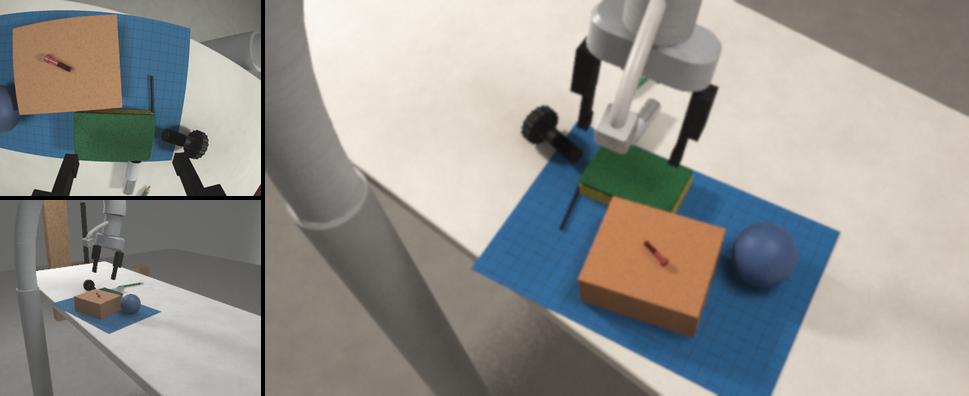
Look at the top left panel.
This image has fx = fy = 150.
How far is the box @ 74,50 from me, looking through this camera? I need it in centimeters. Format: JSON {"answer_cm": 14.7}
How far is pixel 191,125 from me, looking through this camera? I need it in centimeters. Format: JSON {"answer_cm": 25.3}
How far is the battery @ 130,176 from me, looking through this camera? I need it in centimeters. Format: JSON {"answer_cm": 22.4}
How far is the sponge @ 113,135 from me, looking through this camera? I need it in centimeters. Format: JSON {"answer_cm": 19.8}
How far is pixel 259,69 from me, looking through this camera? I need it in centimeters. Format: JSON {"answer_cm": 24.7}
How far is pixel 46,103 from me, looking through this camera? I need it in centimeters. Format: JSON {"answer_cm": 15.0}
